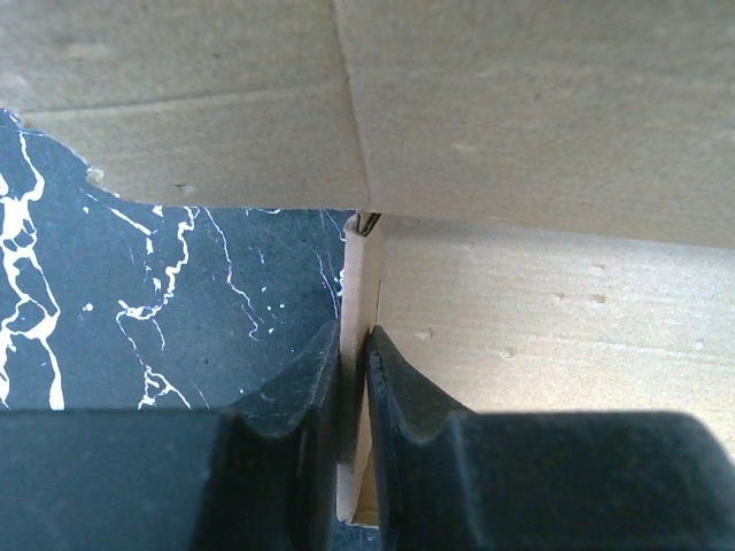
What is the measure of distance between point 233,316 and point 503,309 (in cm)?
10.1

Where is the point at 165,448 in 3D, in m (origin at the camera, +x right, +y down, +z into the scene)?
(-0.014, 0.012, 0.032)

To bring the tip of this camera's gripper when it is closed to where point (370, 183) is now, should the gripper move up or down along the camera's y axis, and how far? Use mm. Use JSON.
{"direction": "up", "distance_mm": 38}

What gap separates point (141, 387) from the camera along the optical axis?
187mm

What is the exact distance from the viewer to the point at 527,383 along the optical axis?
6.35 inches

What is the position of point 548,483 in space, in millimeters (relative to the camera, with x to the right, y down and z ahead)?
(13, 14, 30)

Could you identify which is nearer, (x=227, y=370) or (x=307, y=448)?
(x=307, y=448)

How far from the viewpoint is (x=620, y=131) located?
67 mm

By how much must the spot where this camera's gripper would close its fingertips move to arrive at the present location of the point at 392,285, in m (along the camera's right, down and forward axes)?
(0.013, -0.017, 0.006)

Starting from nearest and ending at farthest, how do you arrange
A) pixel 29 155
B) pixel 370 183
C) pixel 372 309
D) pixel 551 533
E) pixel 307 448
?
1. pixel 551 533
2. pixel 307 448
3. pixel 370 183
4. pixel 372 309
5. pixel 29 155

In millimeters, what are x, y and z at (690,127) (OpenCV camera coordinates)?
(48, -22, 64)

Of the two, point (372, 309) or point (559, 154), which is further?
point (372, 309)

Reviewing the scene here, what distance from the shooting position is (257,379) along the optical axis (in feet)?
0.594

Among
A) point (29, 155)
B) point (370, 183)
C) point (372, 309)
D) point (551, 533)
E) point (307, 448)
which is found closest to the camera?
point (551, 533)

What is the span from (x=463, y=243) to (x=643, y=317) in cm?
6.4

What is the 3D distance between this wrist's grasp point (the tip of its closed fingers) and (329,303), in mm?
26

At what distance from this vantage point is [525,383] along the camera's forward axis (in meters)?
0.161

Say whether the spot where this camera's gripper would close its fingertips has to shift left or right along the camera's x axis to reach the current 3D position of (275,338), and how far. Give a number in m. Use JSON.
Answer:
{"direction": "left", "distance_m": 0.031}

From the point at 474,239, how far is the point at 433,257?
15mm

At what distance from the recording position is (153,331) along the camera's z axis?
18.1 centimetres

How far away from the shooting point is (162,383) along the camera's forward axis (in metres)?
0.186

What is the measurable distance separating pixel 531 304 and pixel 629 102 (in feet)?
0.320

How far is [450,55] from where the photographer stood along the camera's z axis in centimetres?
5.7

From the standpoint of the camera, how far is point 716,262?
138 millimetres

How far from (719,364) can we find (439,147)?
0.457 ft

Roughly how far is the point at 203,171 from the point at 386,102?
0.129 feet

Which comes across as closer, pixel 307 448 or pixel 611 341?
pixel 307 448
